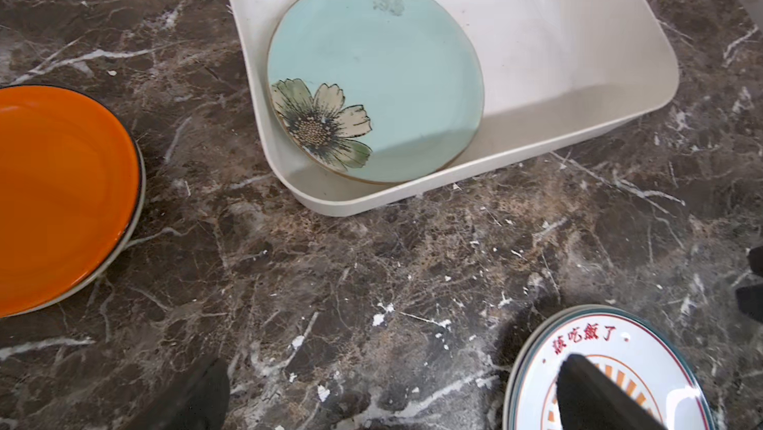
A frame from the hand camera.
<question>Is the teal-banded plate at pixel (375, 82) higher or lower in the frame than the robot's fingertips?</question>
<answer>higher</answer>
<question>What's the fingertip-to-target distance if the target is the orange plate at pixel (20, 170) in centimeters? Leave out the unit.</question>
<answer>31.6</answer>
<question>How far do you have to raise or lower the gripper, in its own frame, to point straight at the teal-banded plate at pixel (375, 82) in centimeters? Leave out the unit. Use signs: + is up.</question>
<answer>2.0</answer>
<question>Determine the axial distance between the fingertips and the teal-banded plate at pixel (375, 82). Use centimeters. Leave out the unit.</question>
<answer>26.2</answer>
